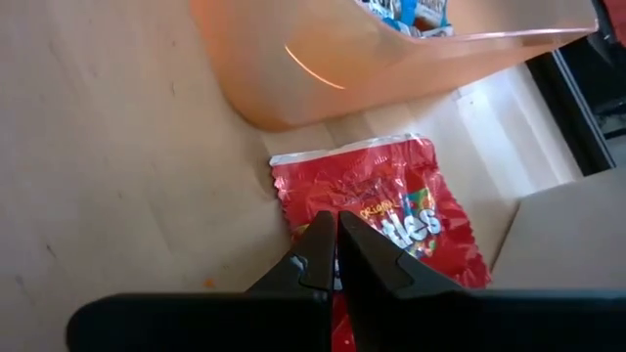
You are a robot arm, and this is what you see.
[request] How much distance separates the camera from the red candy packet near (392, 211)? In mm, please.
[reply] 123
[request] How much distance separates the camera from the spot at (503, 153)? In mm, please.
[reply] 191
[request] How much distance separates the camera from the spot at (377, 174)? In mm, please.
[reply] 125
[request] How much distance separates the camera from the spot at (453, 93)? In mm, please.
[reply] 179
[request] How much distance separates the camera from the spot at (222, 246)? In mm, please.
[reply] 90
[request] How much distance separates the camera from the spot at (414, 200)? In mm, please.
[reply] 130
